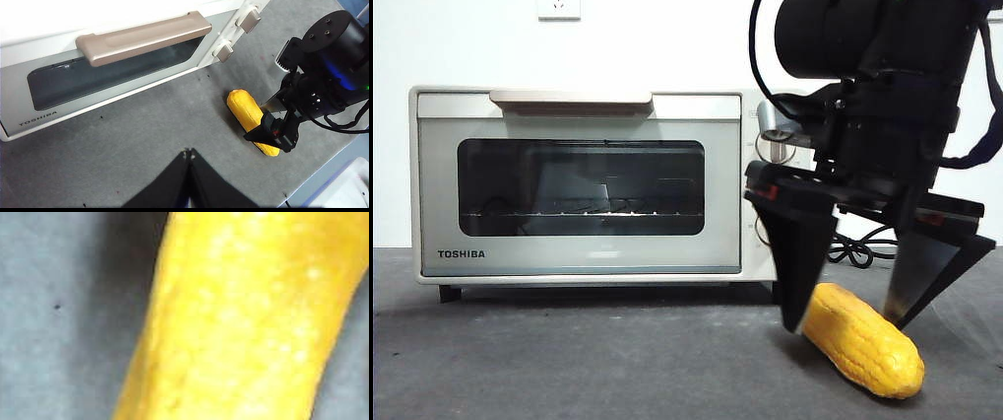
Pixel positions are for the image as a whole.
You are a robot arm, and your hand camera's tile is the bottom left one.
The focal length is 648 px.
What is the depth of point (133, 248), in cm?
15.1
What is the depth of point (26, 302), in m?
0.156
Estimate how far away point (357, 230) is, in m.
0.118
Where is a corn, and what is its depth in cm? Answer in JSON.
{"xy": [251, 308], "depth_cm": 11.6}
